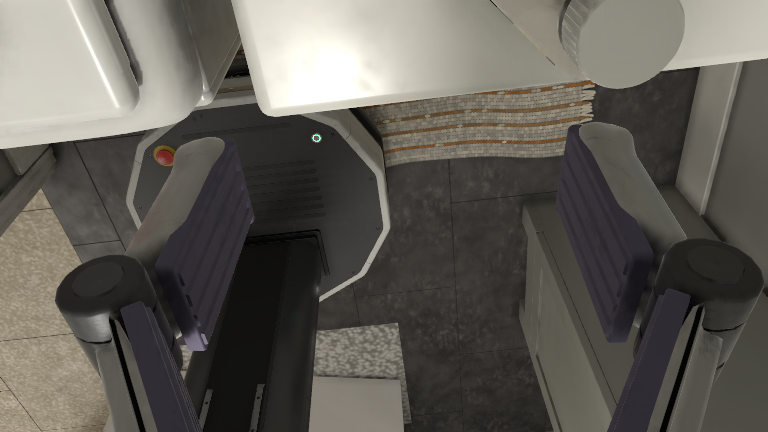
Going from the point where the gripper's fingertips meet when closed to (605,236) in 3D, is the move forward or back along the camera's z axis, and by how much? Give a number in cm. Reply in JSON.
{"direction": "back", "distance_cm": 2.7}

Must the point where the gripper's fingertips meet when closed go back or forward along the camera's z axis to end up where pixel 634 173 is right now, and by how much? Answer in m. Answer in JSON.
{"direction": "back", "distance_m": 0.020}

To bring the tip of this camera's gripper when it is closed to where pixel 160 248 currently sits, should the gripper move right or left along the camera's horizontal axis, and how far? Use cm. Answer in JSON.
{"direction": "left", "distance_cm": 4.6}

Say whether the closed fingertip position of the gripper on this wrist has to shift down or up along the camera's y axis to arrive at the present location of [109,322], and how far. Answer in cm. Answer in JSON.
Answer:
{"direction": "down", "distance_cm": 2.3}

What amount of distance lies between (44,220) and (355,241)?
879 millimetres

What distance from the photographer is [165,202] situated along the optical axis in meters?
0.117

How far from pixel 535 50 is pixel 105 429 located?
6.016 ft

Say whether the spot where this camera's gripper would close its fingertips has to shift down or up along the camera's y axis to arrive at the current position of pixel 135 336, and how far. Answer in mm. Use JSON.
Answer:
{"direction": "down", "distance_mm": 25}

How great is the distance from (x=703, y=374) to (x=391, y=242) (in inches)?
60.93

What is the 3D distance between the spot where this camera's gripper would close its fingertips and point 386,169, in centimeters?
136.4

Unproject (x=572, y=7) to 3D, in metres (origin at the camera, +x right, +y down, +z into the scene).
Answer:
(0.064, -0.070, 0.196)

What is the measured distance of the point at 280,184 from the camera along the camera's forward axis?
3.971 ft

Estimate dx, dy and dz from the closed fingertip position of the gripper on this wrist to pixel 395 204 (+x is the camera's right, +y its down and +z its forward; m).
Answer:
(0.027, -0.025, 1.423)

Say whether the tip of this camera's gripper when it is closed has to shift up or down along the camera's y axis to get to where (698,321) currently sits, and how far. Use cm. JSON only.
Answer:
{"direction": "down", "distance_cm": 2.2}

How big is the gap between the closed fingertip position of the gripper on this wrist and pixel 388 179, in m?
1.380

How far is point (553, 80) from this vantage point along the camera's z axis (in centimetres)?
40.8

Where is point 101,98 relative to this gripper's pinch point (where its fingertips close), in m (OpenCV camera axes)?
(-0.170, -0.063, 0.204)

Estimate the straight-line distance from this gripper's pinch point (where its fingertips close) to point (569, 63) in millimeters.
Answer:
143

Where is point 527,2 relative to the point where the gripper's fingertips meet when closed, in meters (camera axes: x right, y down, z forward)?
(0.051, -0.075, 0.084)

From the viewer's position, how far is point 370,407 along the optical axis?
1.847m
